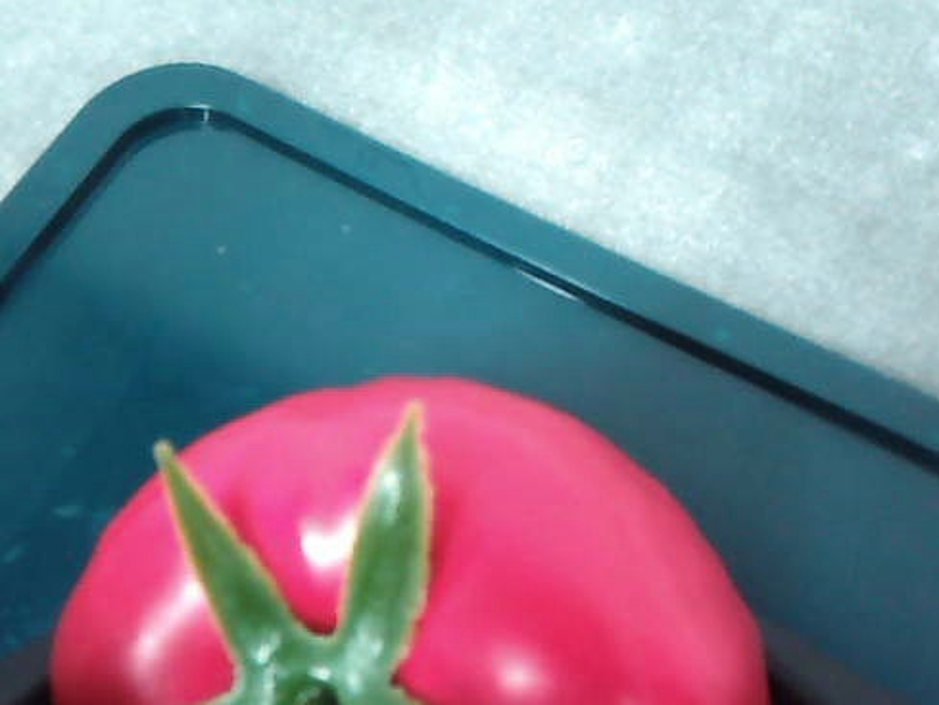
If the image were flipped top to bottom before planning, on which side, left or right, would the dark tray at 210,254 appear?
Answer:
left
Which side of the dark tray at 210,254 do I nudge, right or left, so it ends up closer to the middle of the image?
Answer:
left
